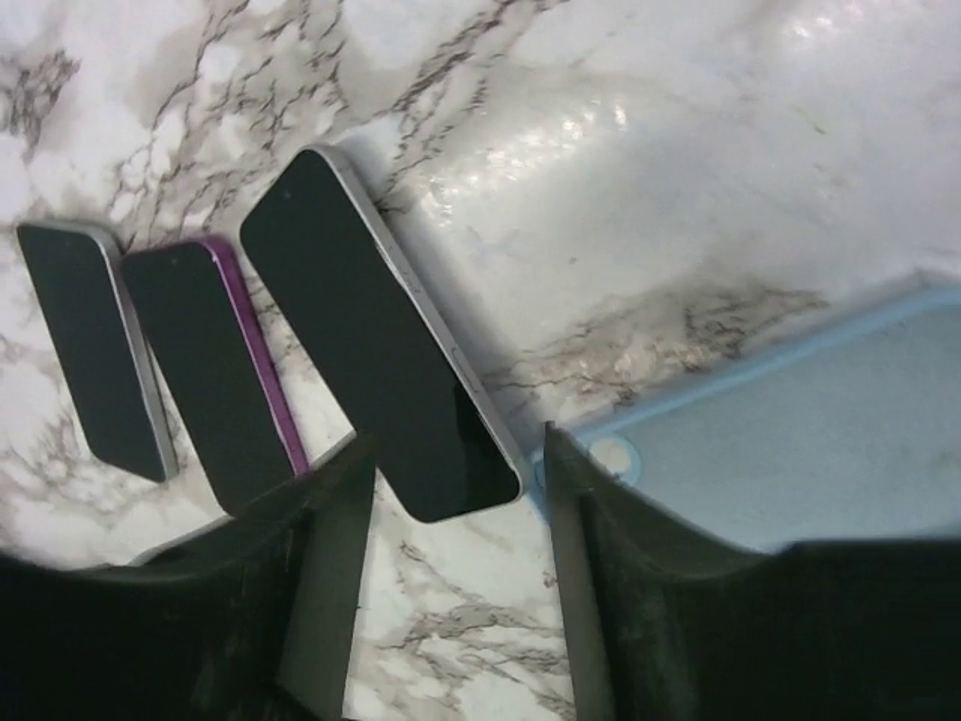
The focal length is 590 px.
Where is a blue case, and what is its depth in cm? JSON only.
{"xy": [822, 436], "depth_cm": 18.0}
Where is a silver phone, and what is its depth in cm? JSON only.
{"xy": [71, 259], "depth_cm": 28.8}
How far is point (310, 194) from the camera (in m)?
0.21
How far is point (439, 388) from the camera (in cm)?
21.9
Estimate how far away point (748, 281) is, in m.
0.17
